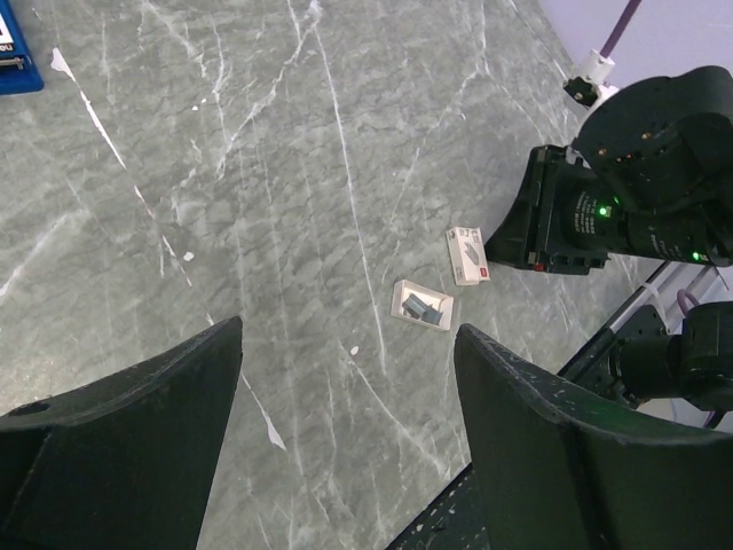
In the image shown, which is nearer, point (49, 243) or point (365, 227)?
point (49, 243)

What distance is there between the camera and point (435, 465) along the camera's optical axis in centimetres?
36.1

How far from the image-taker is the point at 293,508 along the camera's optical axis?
0.304 metres

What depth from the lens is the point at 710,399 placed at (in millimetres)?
383

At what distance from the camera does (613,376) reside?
1.544 ft

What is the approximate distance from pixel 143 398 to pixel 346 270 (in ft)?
0.948

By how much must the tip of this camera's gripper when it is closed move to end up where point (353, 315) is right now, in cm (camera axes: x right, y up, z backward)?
(-0.4, -1.3, -21.4)

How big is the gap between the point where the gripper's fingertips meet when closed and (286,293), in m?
0.201

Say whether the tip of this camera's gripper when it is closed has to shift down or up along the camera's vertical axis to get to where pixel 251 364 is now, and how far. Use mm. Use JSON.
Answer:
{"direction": "down", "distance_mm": 44}

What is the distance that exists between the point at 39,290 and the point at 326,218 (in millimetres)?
205

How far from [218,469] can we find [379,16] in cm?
45.2

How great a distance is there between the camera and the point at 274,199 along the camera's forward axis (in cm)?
35.8

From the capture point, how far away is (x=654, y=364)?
43.9 centimetres

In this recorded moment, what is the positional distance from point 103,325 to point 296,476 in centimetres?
16.2

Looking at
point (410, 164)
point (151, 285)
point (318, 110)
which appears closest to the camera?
point (151, 285)

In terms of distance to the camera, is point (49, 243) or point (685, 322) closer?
point (49, 243)

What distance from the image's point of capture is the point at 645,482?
51mm

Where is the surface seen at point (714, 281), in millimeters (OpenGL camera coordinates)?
(499, -5, -633)

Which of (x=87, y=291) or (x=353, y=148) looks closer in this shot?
(x=87, y=291)

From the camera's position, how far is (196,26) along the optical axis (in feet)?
1.204

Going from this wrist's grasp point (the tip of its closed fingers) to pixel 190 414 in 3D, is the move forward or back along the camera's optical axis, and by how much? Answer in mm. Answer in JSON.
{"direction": "back", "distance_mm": 42}

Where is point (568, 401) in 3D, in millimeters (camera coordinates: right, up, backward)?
(38, -23, -82)

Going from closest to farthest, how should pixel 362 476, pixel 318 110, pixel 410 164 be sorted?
pixel 362 476 < pixel 318 110 < pixel 410 164

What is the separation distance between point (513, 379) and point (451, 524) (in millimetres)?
313

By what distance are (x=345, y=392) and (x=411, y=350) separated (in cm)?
7.1

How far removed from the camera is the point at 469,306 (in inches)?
16.53

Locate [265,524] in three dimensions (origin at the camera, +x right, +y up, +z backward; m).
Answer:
(-0.066, -0.163, -0.294)
